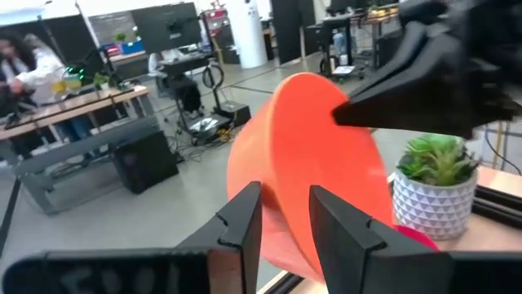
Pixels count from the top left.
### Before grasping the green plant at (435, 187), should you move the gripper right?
yep

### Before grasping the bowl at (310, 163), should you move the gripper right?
yep

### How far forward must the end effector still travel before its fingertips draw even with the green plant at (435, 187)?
30 centimeters

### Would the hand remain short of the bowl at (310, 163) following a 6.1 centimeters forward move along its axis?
yep

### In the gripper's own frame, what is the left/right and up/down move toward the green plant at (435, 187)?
right by 28 centimeters and down by 15 centimeters

